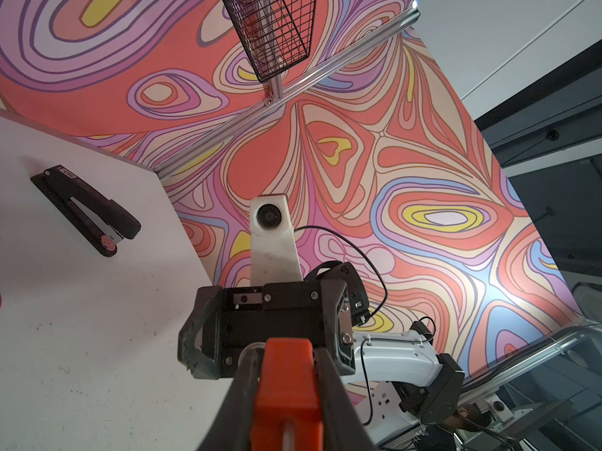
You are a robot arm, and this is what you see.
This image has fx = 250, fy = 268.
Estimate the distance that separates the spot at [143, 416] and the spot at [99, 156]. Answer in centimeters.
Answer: Just about 48 centimeters.
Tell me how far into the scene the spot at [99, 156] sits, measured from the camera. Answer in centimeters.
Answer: Maybe 52 centimeters.
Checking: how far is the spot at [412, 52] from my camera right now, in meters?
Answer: I'd estimate 0.84 meters.
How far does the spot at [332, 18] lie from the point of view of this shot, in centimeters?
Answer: About 66 centimeters.
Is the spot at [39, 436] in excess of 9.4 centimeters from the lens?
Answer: yep
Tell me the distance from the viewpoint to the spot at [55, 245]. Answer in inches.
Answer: Its depth is about 13 inches.
